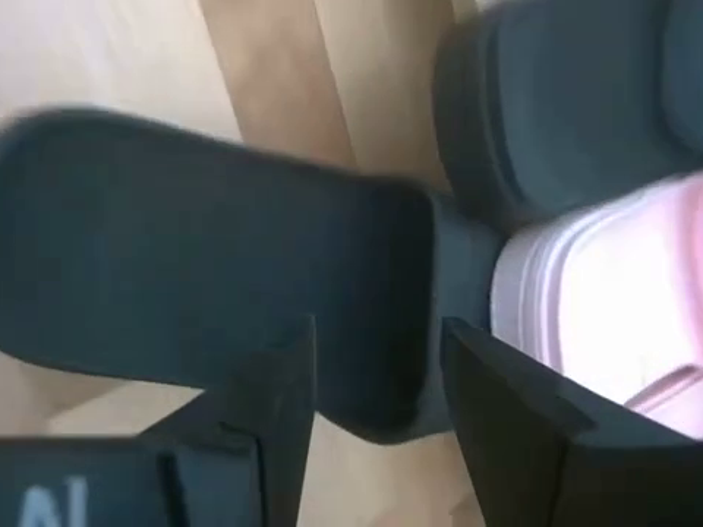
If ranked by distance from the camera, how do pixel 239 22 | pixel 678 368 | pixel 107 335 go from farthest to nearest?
pixel 678 368 > pixel 239 22 > pixel 107 335

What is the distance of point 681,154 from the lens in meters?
0.210

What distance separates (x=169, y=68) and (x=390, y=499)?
0.697 ft

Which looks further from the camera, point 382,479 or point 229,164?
point 382,479

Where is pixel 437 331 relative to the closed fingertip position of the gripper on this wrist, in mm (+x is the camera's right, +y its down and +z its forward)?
(19, 4, 46)

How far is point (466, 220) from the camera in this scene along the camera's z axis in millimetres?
169

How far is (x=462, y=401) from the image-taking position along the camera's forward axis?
0.099 meters

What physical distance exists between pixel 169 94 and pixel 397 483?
20.0cm

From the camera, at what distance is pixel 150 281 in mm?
143

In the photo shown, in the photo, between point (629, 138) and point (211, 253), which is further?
point (629, 138)

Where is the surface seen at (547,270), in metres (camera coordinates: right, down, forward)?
(0.066, 0.002, 0.164)

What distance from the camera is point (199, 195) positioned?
0.497 ft

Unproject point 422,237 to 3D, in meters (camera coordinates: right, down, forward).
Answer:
(0.024, -0.009, 0.163)

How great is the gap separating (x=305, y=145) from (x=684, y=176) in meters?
0.166

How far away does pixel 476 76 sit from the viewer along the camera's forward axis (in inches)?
5.78

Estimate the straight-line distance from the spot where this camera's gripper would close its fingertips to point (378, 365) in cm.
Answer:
7.0

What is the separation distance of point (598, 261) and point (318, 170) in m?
0.107

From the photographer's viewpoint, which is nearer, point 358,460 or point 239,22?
point 239,22

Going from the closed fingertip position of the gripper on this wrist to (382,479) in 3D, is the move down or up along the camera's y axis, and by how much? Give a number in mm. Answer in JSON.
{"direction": "down", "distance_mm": 85}

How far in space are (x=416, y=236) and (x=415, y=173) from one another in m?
0.072

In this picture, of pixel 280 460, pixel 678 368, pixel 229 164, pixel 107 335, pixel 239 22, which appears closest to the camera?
pixel 280 460

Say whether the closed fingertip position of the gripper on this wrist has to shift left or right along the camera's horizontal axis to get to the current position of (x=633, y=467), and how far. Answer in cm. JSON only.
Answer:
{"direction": "right", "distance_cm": 2.2}

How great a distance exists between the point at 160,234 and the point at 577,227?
0.143 metres

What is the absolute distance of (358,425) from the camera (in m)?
0.166

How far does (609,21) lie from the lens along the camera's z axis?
0.183 m

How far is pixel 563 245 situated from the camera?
0.552ft

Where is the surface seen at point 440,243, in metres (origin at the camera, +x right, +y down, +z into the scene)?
(0.029, -0.007, 0.159)
